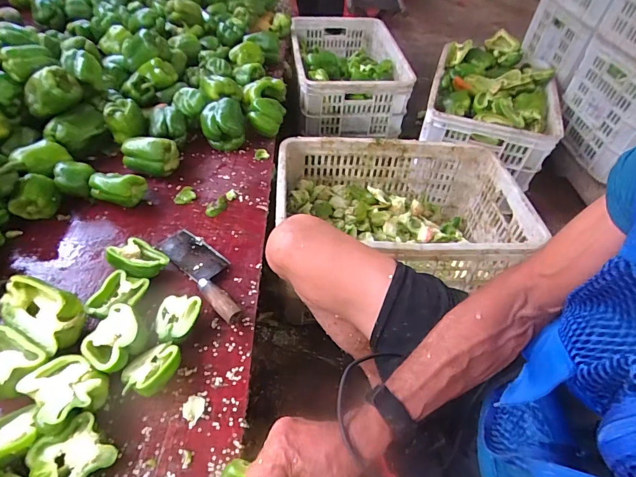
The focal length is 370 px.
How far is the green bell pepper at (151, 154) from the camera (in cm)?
75.3
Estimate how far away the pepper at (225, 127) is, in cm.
83.2
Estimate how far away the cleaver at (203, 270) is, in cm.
62.4
